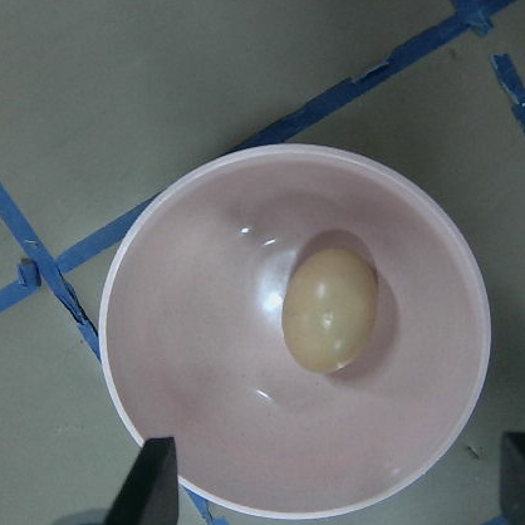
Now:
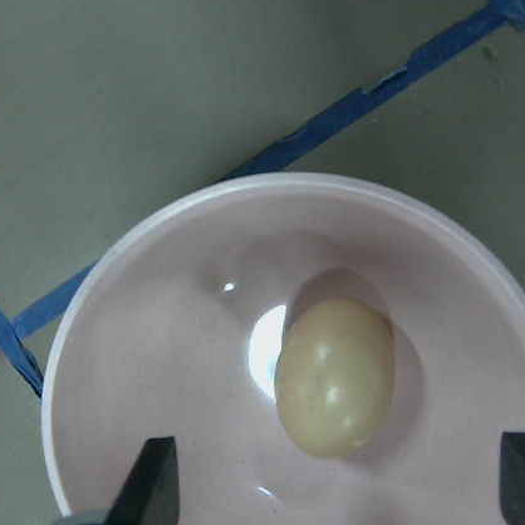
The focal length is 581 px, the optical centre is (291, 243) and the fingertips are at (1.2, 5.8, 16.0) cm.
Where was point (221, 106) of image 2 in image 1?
[236, 88]
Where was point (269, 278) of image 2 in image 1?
[278, 228]
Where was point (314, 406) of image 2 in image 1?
[312, 332]
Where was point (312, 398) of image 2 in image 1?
[310, 326]
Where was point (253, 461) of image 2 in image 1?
[257, 374]
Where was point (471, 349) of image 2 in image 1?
[431, 293]
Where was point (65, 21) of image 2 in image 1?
[110, 12]
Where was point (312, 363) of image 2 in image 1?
[312, 299]
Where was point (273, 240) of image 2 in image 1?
[281, 198]
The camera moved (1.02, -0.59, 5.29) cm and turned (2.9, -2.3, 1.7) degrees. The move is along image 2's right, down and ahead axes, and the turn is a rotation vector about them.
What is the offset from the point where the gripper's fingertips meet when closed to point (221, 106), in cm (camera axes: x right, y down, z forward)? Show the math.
In image 1: (236, 88)
Lens distortion: small
Without the rotation = (236, 88) rotated by (-2.9, 2.3, -1.7) degrees = (256, 121)
Parallax in x = 256 − 221 = 35 px
Pixels from centre = 256 − 291 = -35 px
Depth = (focal length × move right − pixels from centre × move ahead) ÷ parallax = (581 × 1.02 − (-35) × 5.29) ÷ 35 = (592.62 − (-185.15)) ÷ 35 = 777.77 ÷ 35 = 22.2 cm
Right of the camera = (x − centre x) × depth ÷ focal length = (221 − 291) × 22.2 ÷ 581 = -2.7 cm
Down from the camera = (y − centre y) × depth ÷ focal length = (106 − 243) × 22.2 ÷ 581 = -5.2 cm
Offset = (right, down, depth) − fingertips = (-2.7, -5.2, 22.2) − (1.2, 5.8, 16.0) = (-3.9, -11.0, 6.2) cm
Would the fingertips close on that exact spot? no
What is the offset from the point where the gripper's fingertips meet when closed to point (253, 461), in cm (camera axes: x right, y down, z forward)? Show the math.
In image 1: (257, 374)
Lens distortion: small
Without the rotation = (257, 374) rotated by (-2.9, 2.3, -1.7) degrees = (284, 406)
Parallax in y = 406 − 461 = -55 px
Pixels from centre = 406 − 243 = 163 px
Depth = (focal length × move down − pixels from centre × move ahead) ÷ parallax = (581 × (-0.59) − 163 × 5.29) ÷ (-55) = (-342.79 − 862.27) ÷ (-55) = -1205.06 ÷ (-55) = 21.9 cm
Right of the camera = (x − centre x) × depth ÷ focal length = (253 − 291) × 21.9 ÷ 581 = -1.4 cm
Down from the camera = (y − centre y) × depth ÷ focal length = (461 − 243) × 21.9 ÷ 581 = 8.2 cm
Offset = (right, down, depth) − fingertips = (-1.4, 8.2, 21.9) − (1.2, 5.8, 16.0) = (-2.6, 2.4, 5.9) cm
Would the fingertips close on that exact spot? no
